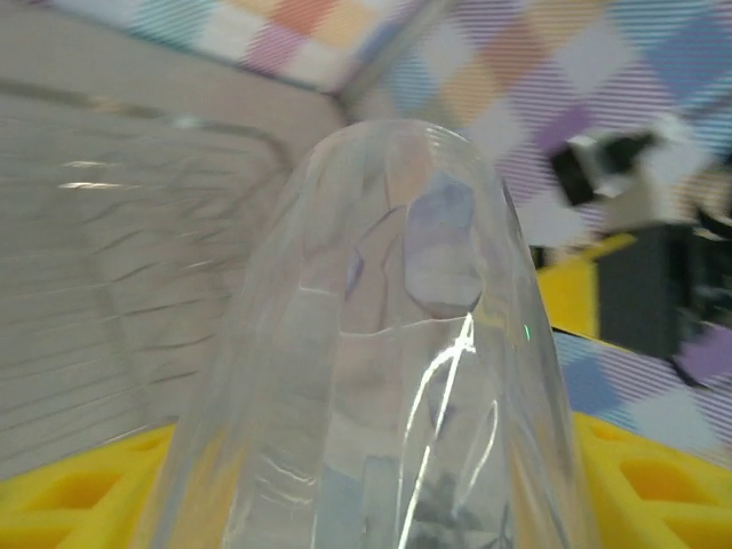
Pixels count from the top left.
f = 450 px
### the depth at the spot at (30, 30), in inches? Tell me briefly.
The depth is 18.3 inches.

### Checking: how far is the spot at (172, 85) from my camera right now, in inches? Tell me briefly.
The spot at (172, 85) sits about 22.6 inches away.

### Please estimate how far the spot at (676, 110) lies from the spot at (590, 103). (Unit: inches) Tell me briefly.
roughly 4.4 inches

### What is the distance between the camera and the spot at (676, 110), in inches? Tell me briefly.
Close to 24.1 inches.

